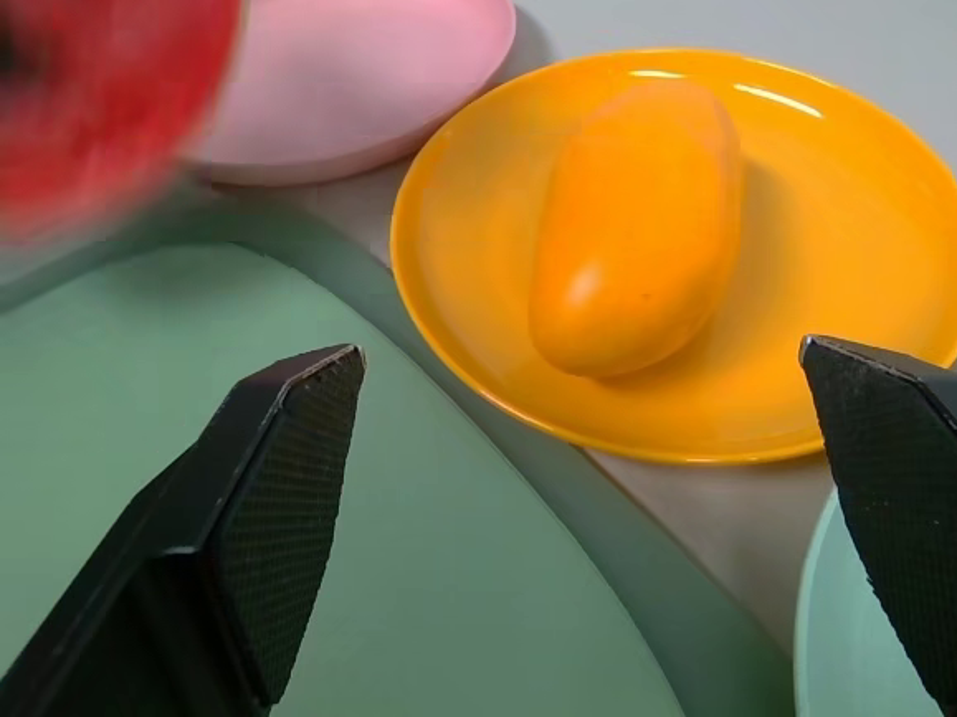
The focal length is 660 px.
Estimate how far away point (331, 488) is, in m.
0.09
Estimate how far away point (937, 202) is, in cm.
22.5
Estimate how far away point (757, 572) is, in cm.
16.7
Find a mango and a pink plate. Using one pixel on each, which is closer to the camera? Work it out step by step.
Mango: at (638, 222), depth ≈ 17.9 cm
Pink plate: at (374, 55), depth ≈ 33.5 cm
Depths: 17.9 < 33.5
Answer: mango
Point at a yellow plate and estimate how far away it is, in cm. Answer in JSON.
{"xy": [860, 238], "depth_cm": 22.8}
